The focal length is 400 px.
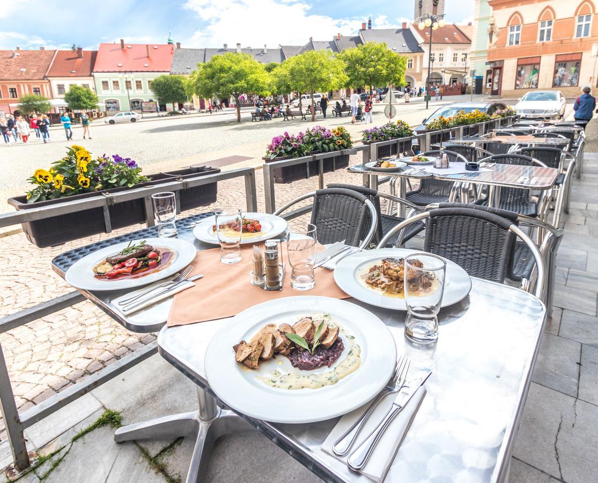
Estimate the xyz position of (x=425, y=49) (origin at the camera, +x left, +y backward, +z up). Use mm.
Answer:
(-22089, -69125, 33462)

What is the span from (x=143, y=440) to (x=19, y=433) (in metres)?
0.55

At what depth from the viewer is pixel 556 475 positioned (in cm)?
173

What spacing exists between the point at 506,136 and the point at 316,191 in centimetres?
581

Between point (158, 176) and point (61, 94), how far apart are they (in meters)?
69.6

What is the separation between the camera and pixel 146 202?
8.11 feet

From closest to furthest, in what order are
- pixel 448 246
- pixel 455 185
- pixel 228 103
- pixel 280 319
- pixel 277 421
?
pixel 277 421, pixel 280 319, pixel 448 246, pixel 455 185, pixel 228 103

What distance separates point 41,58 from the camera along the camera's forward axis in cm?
6047

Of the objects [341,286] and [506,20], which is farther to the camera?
[506,20]

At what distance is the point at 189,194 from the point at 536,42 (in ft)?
136

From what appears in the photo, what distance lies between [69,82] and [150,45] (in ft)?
48.3

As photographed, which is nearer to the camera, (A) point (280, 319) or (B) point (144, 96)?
(A) point (280, 319)

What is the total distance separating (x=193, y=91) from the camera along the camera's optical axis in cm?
3216

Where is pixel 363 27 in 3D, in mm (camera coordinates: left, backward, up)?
(-12176, -74938, 40436)

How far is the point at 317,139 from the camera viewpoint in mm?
4008

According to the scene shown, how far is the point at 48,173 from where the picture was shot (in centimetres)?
224

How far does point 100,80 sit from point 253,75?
42.4m

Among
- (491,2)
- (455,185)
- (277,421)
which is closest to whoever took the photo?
(277,421)

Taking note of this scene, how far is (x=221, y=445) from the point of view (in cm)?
198

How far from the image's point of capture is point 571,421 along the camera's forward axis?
2.00 m

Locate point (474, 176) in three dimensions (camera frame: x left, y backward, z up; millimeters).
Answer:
(-1527, -3438, 561)

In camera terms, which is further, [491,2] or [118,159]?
[491,2]

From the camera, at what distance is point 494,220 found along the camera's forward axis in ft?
6.52
